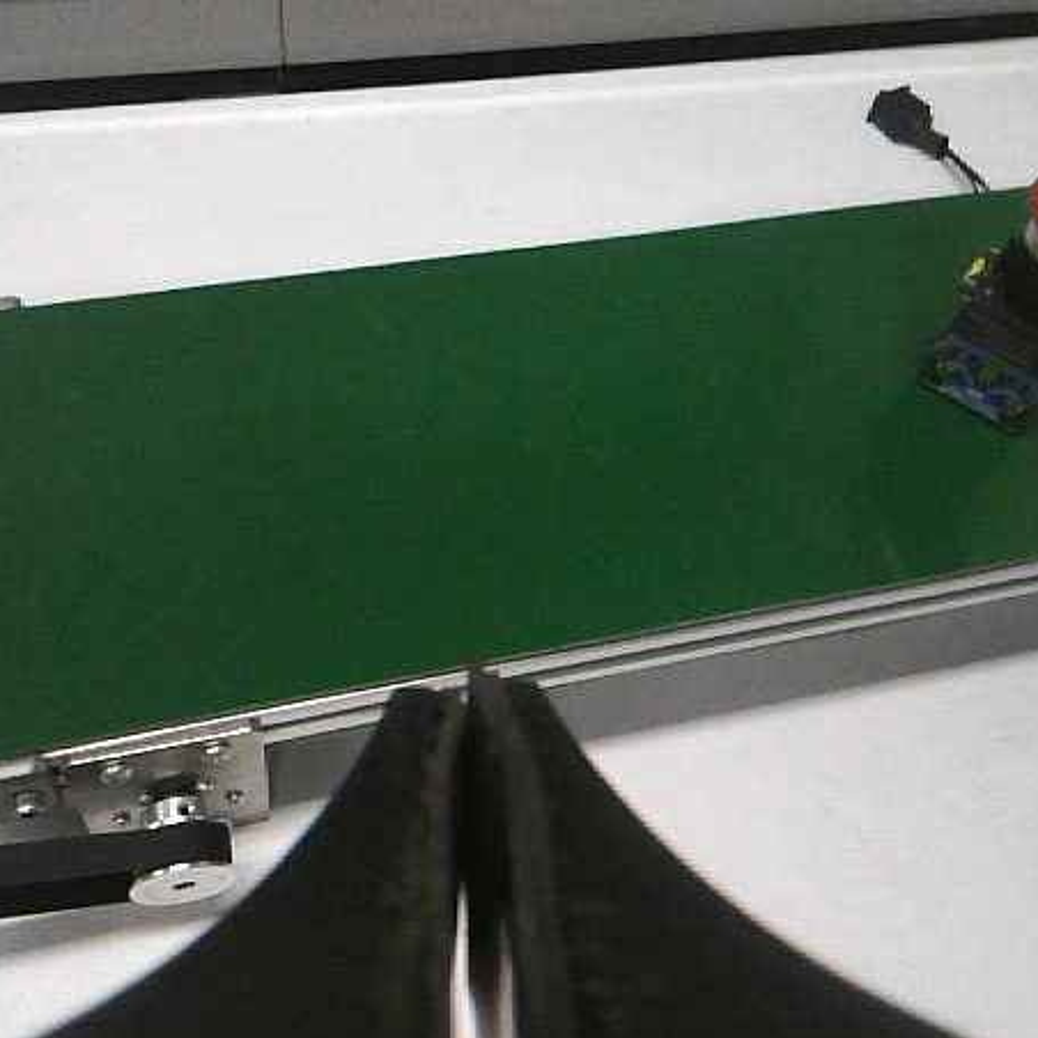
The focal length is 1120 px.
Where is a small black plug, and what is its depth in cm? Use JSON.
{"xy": [899, 113], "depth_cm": 54.5}
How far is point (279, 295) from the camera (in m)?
0.366
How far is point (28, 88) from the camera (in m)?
0.514
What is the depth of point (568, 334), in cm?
36.7
